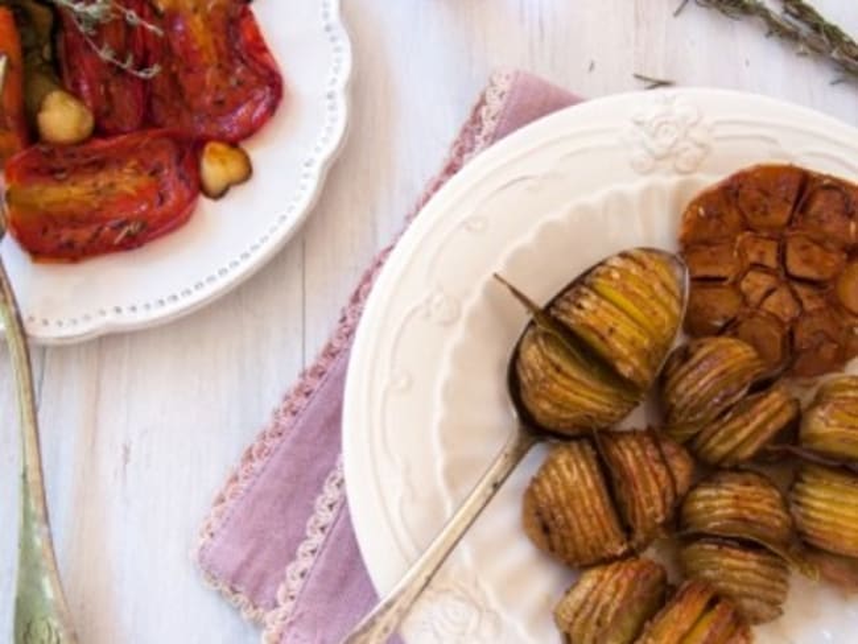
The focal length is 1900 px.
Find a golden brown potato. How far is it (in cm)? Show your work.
Pixel: (573, 508)
Opposite edges: (555, 446), (589, 565)
Apparent size = √((589 - 555)² + (565 - 446)²) = 124 px
Real size ≈ 3.6 cm
Distance from the camera = focal length × real size / apparent size = 1900 × 3.6 / 124 = 55.2 cm
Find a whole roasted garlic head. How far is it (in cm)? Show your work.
Pixel: (778, 265)
Opposite edges: (741, 170), (820, 374)
Apparent size = √((820 - 741)² + (374 - 170)²) = 219 px
Real size ≈ 6.7 cm
Distance from the camera = focal length × real size / apparent size = 1900 × 6.7 / 219 = 58.1 cm
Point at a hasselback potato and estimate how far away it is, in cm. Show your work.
Pixel: (599, 342)
Opposite edges: (532, 421), (672, 255)
Apparent size = √((672 - 532)² + (421 - 255)²) = 217 px
Real size ≈ 6.5 cm
Distance from the camera = focal length × real size / apparent size = 1900 × 6.5 / 217 = 56.9 cm
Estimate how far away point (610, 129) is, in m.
0.602
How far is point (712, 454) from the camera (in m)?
0.570
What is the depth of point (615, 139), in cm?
60.3
